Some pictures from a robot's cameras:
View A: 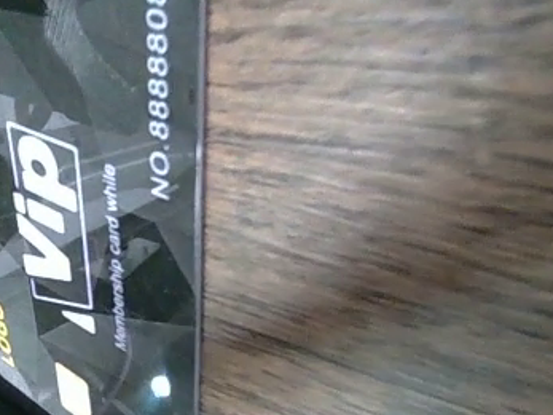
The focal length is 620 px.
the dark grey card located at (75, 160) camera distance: 77 millimeters
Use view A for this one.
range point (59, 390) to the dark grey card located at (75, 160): 49 millimeters
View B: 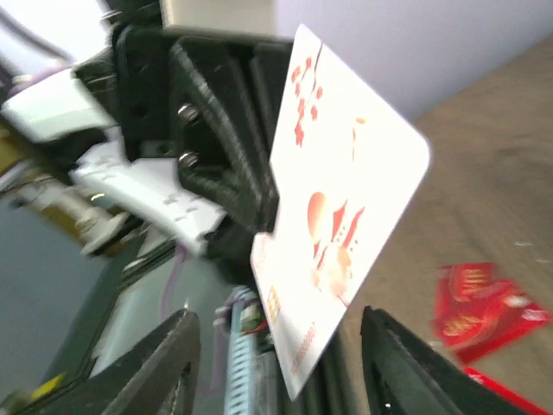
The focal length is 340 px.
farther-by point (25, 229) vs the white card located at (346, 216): 3009 millimeters
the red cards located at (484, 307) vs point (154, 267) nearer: The red cards located at (484, 307)
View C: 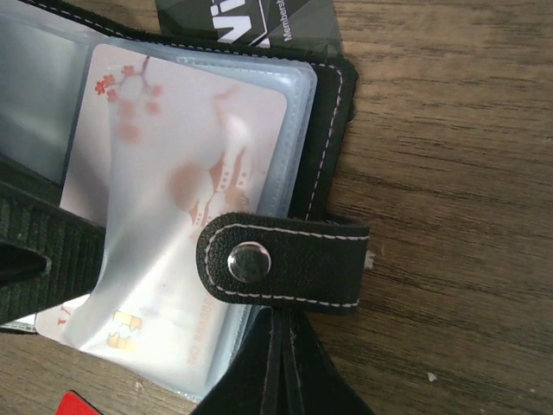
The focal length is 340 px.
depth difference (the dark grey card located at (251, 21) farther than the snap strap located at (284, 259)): 25 millimeters
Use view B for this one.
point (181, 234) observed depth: 437 millimeters
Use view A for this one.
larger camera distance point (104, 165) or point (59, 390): Point (59, 390)
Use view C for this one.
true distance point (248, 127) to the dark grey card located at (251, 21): 37 millimeters
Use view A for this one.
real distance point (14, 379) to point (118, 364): 40 millimeters
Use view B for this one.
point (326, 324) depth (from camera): 73 millimeters
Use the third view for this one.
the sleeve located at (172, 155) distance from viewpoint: 93 millimeters
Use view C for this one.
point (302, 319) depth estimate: 83 millimeters
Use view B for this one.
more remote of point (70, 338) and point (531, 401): Point (70, 338)
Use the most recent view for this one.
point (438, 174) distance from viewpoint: 88 millimeters
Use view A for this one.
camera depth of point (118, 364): 89 millimeters
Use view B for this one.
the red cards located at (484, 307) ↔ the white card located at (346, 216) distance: 328 millimeters
